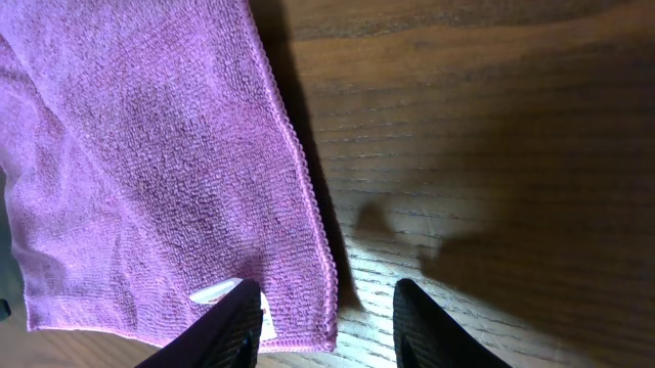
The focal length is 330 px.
Question: Give the depth of the spot at pixel 151,293 relative to the camera. Roughly is fine.
Answer: Roughly 17 cm.

Question: How far is the spot at pixel 452,218 away from the spot at pixel 151,293? Roughly is fine.
Answer: Roughly 16 cm.

Question: Roughly how far is the spot at pixel 562,213 from the spot at pixel 282,89 in the actual scene? Roughly is fine.
Answer: Roughly 10 cm.

Question: depth check: the spot at pixel 562,213 vs the spot at pixel 376,94, which is farther
Answer: The spot at pixel 376,94.

Question: Give me the range from the camera to the spot at pixel 568,203. Roughly is fine.
Answer: Roughly 8 cm.

